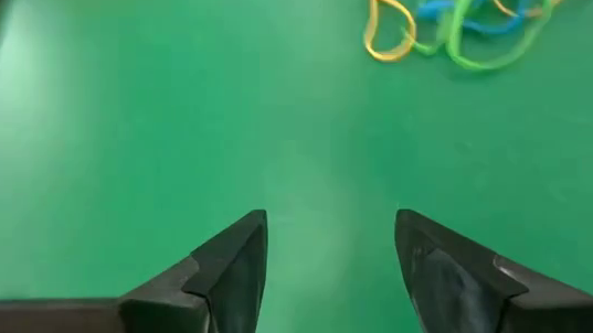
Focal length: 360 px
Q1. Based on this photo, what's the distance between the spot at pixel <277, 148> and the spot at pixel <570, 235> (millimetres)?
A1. 156

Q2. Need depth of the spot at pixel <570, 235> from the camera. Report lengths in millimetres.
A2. 166

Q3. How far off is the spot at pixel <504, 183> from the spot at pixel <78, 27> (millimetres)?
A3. 338

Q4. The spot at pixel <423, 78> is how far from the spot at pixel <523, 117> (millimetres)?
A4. 57

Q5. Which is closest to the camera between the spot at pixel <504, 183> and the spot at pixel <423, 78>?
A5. spot at pixel <504, 183>

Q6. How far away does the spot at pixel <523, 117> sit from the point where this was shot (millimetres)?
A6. 188

